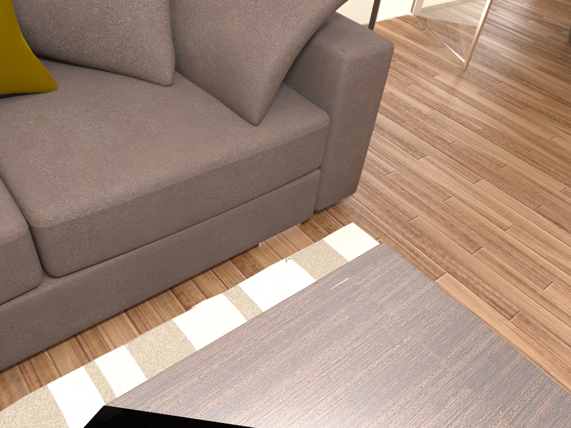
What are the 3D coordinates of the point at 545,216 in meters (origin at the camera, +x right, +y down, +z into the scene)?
(1.22, 0.01, 2.32)

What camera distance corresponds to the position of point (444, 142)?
2712 mm

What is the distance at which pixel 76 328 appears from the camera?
1516 millimetres

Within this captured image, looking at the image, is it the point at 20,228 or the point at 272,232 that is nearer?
the point at 20,228

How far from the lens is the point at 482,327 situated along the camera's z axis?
108 cm

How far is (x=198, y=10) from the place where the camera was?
1.61m

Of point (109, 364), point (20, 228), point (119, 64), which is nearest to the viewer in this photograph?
point (20, 228)

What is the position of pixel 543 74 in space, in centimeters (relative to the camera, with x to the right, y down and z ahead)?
(185, -100, 354)

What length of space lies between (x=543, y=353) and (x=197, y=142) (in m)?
1.39

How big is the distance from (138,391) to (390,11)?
402 cm

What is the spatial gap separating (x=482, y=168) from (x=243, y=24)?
158 cm

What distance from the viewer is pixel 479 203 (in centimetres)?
234

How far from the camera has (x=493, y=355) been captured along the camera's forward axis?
1.04 m

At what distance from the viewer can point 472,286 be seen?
1.94 meters

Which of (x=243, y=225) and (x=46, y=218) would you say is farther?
(x=243, y=225)

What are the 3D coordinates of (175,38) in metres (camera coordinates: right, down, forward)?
(-0.37, -0.60, 1.68)

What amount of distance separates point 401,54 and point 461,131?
38.7 inches

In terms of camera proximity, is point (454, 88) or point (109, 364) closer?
point (109, 364)

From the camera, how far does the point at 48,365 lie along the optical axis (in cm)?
150

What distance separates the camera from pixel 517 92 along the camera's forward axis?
10.8 ft

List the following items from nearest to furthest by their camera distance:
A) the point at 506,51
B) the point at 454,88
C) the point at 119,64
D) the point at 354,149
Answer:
the point at 119,64 → the point at 354,149 → the point at 454,88 → the point at 506,51

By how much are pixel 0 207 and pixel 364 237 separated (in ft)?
4.43

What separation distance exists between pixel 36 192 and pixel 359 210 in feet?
4.44
